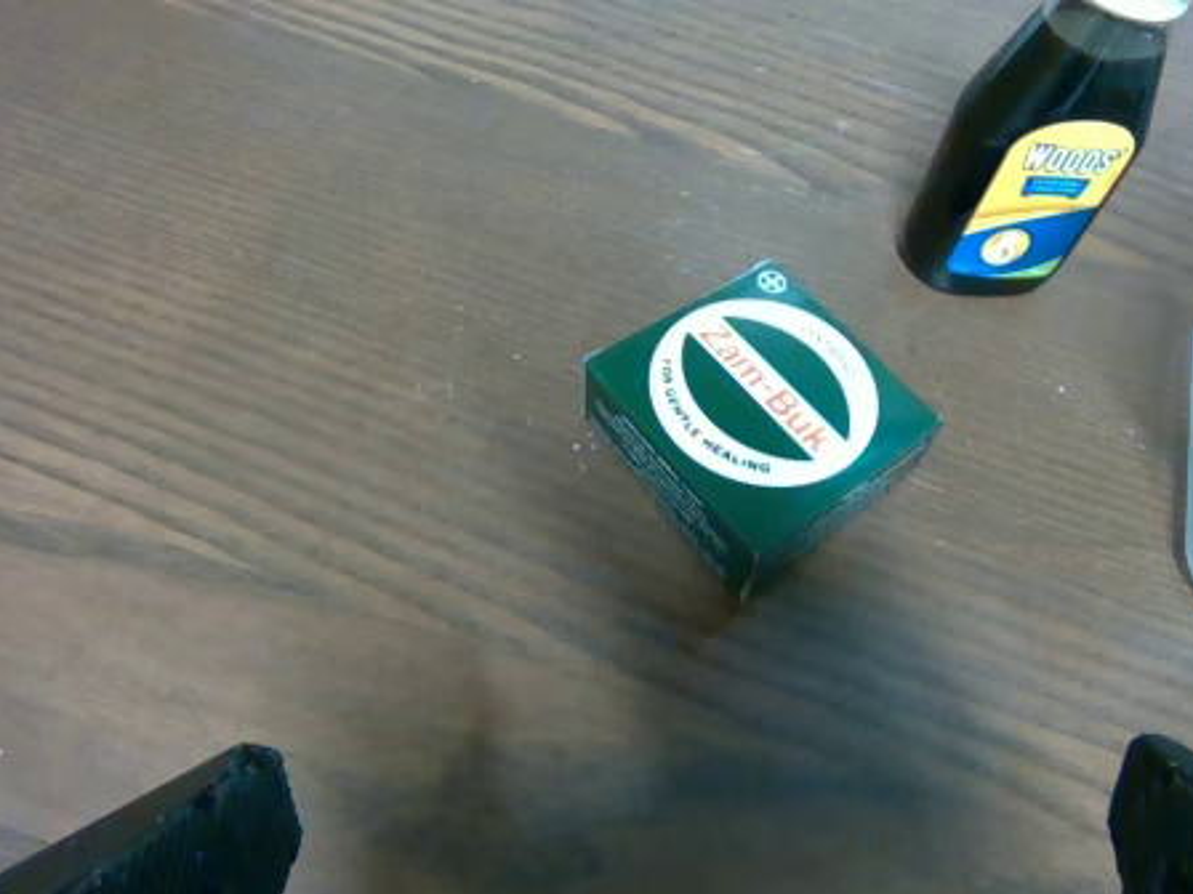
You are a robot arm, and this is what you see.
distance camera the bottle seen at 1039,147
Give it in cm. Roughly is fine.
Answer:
22cm
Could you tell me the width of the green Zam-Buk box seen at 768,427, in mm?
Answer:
65mm
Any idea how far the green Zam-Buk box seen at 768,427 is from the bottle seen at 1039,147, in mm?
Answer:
107mm
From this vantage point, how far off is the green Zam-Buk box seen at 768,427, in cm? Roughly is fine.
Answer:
20cm
